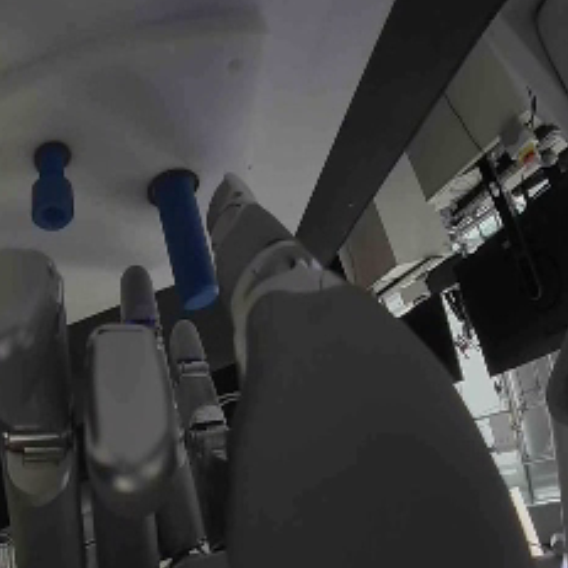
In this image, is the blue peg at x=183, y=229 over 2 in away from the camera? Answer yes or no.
yes

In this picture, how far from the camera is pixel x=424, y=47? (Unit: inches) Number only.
5.2

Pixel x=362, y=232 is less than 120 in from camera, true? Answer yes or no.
yes

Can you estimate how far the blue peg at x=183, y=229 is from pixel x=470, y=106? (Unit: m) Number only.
0.983

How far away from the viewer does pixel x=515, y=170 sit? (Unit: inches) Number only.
35.0

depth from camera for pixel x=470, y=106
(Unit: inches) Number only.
32.4

